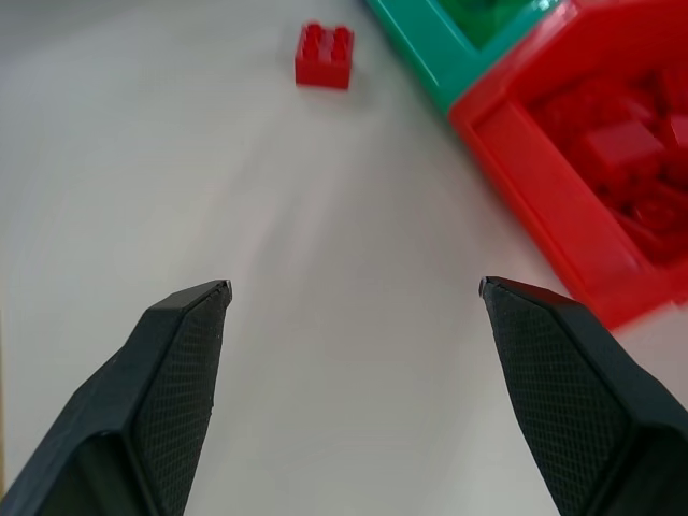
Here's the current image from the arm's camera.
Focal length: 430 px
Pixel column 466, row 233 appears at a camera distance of 210 millimeters.
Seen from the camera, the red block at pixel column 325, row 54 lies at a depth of 242 millimeters.
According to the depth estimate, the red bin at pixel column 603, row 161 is 183 millimeters from the camera.
